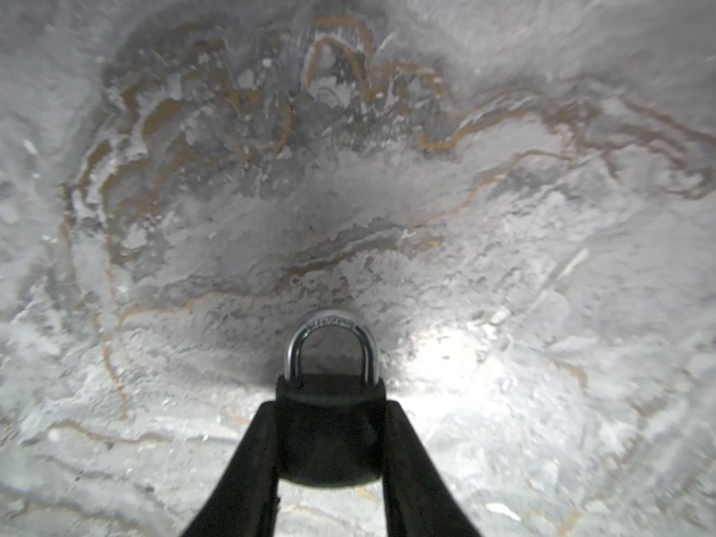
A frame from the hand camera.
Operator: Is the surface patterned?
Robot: Yes, it has a marbled pattern with brownish veins.
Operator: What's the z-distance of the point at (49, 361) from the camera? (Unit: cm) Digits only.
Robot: 9.9
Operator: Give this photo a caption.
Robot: A dark padlock with a silver shackle sits between gripper fingers over a grey marbled surface.
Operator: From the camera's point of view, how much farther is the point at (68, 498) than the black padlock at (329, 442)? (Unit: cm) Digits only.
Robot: 3.3
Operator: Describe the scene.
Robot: A gripper's two dark fingers reach in from the bottom edge, with a dark padlock between them, its silver shackle pointing up the image. Behind it is a grey and white marbled surface with brown veins. A bright reflection shines on the surface to the right of the padlock.
